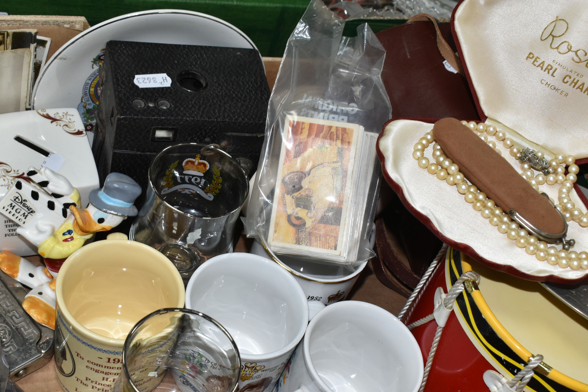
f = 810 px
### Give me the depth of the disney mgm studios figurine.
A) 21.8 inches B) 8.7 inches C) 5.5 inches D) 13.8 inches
A)

